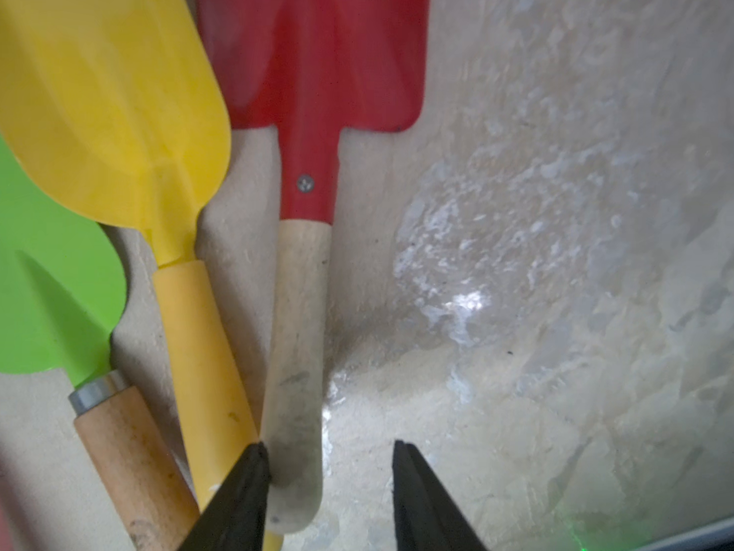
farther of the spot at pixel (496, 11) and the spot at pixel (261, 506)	the spot at pixel (496, 11)
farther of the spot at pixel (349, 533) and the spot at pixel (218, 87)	the spot at pixel (349, 533)
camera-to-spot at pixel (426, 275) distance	128mm
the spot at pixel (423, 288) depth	129mm
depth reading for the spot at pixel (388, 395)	138mm
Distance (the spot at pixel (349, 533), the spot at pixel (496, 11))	195mm
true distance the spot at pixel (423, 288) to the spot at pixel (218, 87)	94mm
